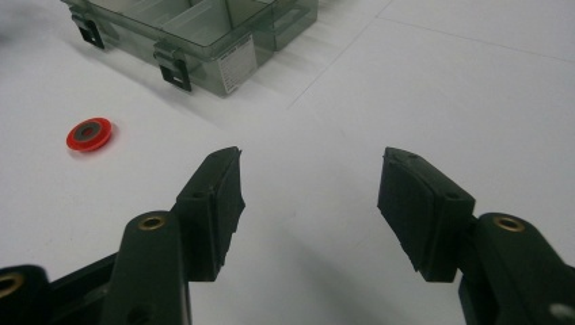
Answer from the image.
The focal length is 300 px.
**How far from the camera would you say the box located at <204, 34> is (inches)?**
~9 inches

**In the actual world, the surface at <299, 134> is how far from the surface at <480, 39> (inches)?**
~7 inches

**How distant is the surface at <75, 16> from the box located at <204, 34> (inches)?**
~5 inches

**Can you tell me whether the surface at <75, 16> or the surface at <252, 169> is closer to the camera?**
The surface at <252, 169>

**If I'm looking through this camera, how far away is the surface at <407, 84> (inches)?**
~8 inches

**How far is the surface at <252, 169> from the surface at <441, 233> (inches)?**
~5 inches

